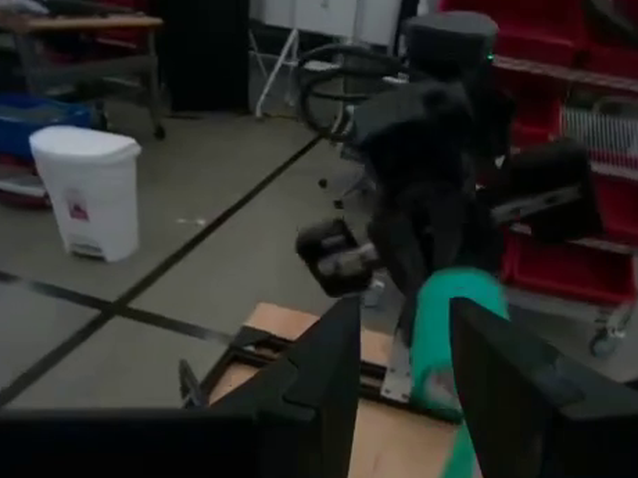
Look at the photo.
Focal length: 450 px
The photo places pixel (10, 142) at a depth of 2.70m.
The photo places pixel (257, 56) at a depth of 4.69m.
The photo places pixel (371, 248) at a depth of 0.28m.
The photo places pixel (303, 297) at a depth of 2.27m.
